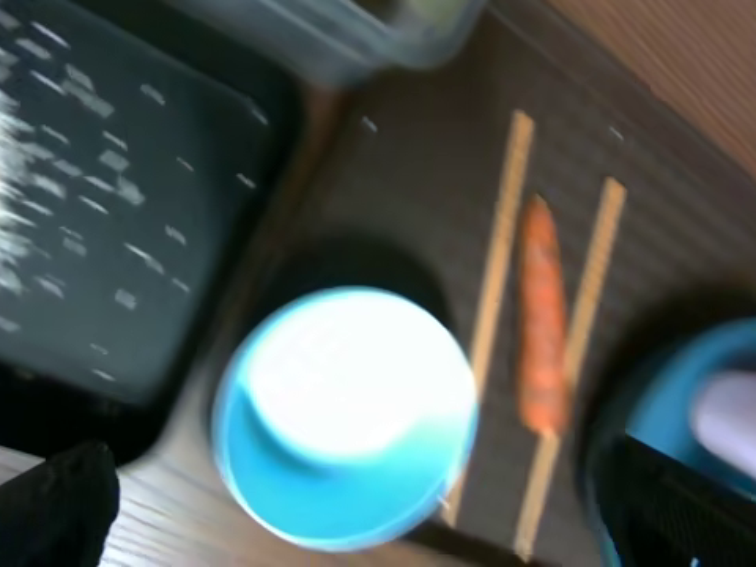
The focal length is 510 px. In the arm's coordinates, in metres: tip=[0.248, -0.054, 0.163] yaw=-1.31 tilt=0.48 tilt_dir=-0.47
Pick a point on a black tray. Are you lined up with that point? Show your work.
Black tray: pixel (81, 174)
Spot straight below the gripper: (240, 318)
Gap right in the picture ≈ -0.069 m
Gap up in the picture ≈ 0.068 m
Picture right, in the arm's axes = (cos(yaw), sin(yaw)) = (cos(-1.31), sin(-1.31)) = (0.258, -0.966)
Picture up, in the arm's axes = (-sin(yaw), cos(yaw)) = (0.966, 0.258)
Move = gap right × picture right + gap up × picture up = -0.069 × (0.258, -0.966) + 0.068 × (0.966, 0.258) = (0.048, 0.084) m
Goal = tip + move = (0.248, -0.054) + (0.048, 0.084) = (0.296, 0.030) m
Length of the move = √(0.048² + 0.084²) = 0.097 m
Lined up (within 0.02 m)? 0.097 ≥ 0.02, so no
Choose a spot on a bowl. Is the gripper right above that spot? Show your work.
Bowl: pixel (348, 418)
Spot straight below the gripper: (240, 318)
Gap right in the picture ≈ 0.052 m
Gap up in the picture ≈ -0.053 m
Picture right, in the arm's axes = (cos(yaw), sin(yaw)) = (cos(-1.31), sin(-1.31)) = (0.258, -0.966)
Picture up, in the arm's axes = (-sin(yaw), cos(yaw)) = (0.966, 0.258)
Move = gap right × picture right + gap up × picture up = 0.052 × (0.258, -0.966) + (-0.053) × (0.966, 0.258) = (-0.038, -0.064) m
Goal = tip + move = (0.248, -0.054) + (-0.038, -0.064) = (0.210, -0.118) m
Length of the move = √((-0.038)² + (-0.064)²) = 0.074 m
Lined up (within 0.02 m)? 0.074 ≥ 0.02, so no
